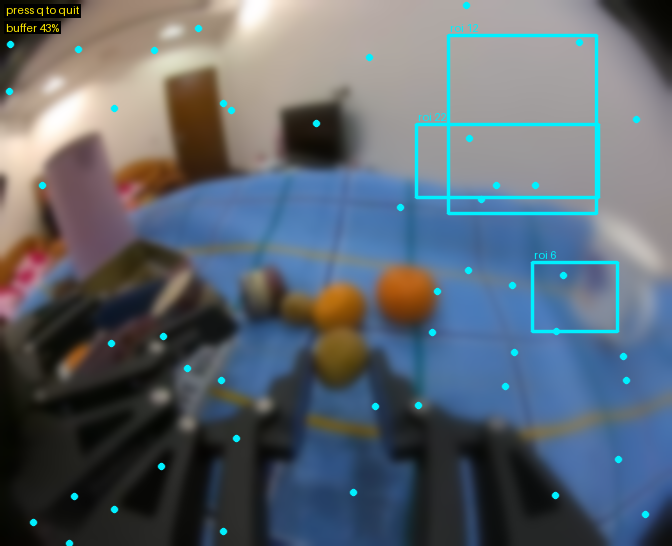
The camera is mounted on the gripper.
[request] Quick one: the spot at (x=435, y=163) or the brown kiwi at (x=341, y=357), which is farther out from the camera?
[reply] the spot at (x=435, y=163)
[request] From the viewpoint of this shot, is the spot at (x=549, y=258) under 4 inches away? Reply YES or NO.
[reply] NO
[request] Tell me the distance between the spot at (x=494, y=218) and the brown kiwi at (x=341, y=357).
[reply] 9.5 inches
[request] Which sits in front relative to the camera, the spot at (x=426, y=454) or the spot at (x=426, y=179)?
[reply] the spot at (x=426, y=454)
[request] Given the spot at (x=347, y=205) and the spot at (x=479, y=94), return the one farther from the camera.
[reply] the spot at (x=479, y=94)
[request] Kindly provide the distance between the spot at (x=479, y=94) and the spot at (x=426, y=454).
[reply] 51.9 inches
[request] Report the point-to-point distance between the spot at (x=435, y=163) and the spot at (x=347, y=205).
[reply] 45.8 inches
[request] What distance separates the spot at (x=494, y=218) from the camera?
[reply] 9.5 inches
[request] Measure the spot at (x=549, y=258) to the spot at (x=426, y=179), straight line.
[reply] 47.7 inches
